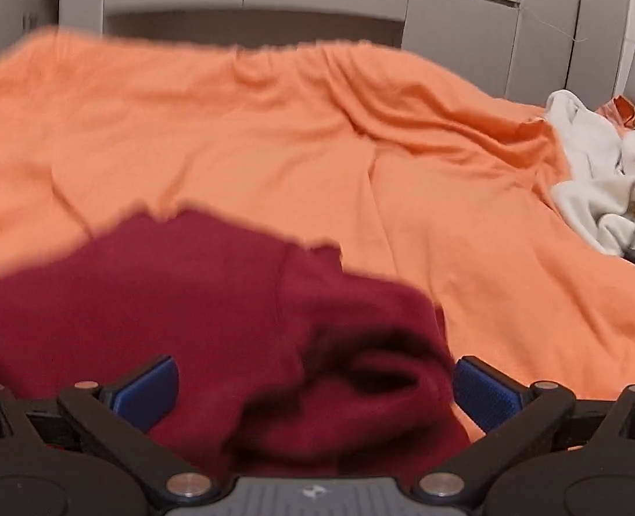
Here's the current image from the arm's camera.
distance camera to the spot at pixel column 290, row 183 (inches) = 20
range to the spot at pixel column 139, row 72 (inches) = 37
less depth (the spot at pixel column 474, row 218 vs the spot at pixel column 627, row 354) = spot at pixel column 627, row 354
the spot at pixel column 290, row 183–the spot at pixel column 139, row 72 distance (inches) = 28
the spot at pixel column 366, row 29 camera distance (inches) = 64
